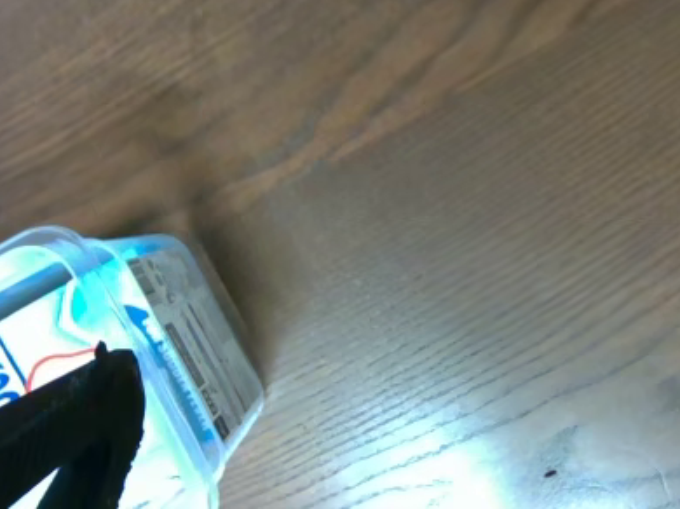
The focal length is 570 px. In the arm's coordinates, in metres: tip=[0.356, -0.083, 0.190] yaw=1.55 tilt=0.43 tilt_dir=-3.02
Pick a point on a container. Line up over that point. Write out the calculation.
Container: at (0, 326)
Spot straight below the gripper: (447, 260)
Gap right in the picture: about -0.221 m
Gap up in the picture: about -0.033 m
Picture right, in the arm's axes = (cos(yaw), sin(yaw)) = (cos(1.55), sin(1.55)) = (0.021, 1.000)
Picture up, in the arm's axes = (-sin(yaw), cos(yaw)) = (-1.000, 0.021)
Move = gap right * picture right + gap up * picture up = -0.221 * (0.021, 1.000) + (-0.033) * (-1.000, 0.021) = (0.028, -0.222) m
Target = tip + move = (0.356, -0.083) + (0.028, -0.222) = (0.384, -0.305) m
Length of the move = sqrt(0.028^2 + (-0.222)^2) = 0.224 m
Lined up before the move (within 0.02 m)? 0.224 >= 0.02, so no
